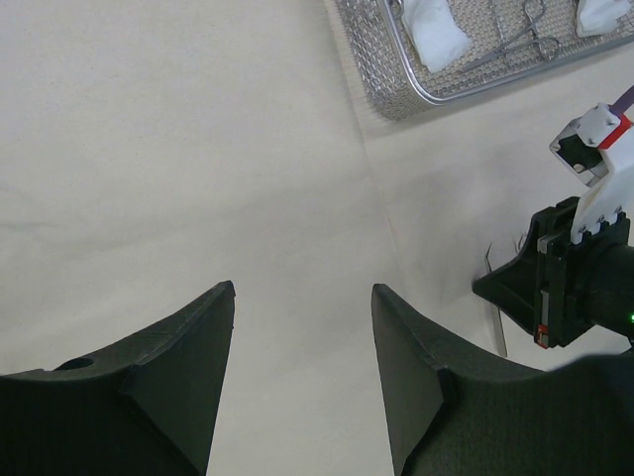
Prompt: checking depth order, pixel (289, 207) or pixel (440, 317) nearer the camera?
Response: Pixel (289, 207)

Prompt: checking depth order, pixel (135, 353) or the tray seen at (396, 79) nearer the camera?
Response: Pixel (135, 353)

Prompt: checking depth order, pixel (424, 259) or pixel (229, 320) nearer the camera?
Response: Pixel (229, 320)

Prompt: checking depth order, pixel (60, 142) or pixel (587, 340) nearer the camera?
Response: Pixel (60, 142)

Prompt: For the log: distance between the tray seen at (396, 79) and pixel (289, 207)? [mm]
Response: 122 mm

